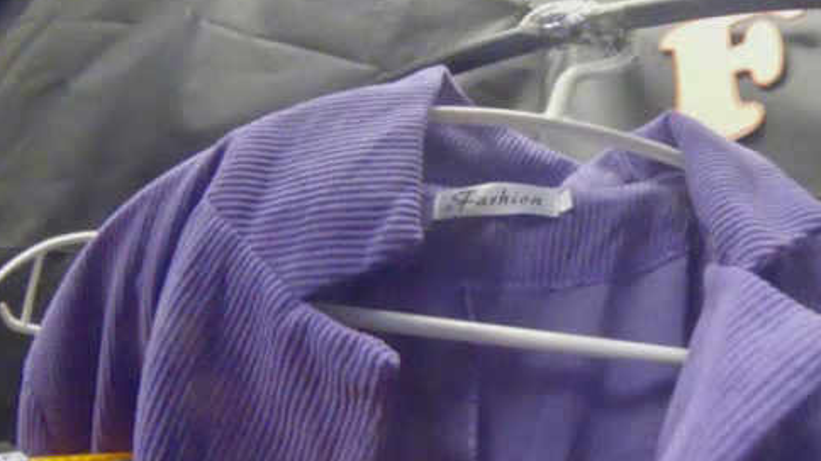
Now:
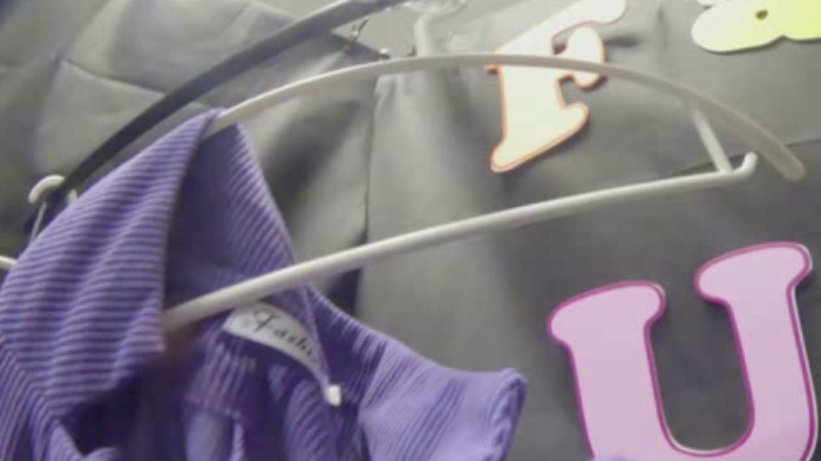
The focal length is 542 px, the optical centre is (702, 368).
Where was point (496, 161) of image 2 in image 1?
hidden
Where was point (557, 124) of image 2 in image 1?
[731, 121]
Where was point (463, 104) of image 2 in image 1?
[638, 84]
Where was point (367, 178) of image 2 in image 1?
hidden
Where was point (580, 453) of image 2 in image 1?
hidden
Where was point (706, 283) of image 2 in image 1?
out of view
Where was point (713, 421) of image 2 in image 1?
out of view
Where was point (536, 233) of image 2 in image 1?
hidden
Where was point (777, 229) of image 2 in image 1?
out of view
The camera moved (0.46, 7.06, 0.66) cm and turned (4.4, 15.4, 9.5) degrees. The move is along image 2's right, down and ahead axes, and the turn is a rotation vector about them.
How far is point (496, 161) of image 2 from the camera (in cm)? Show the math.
In image 1: hidden, so can't triangulate
Depth by eye ≈ 66.7 cm
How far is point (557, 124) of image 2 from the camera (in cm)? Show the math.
In image 1: (731, 121)
Lens distortion: too large to triangulate
Depth by eye ≈ 64.1 cm
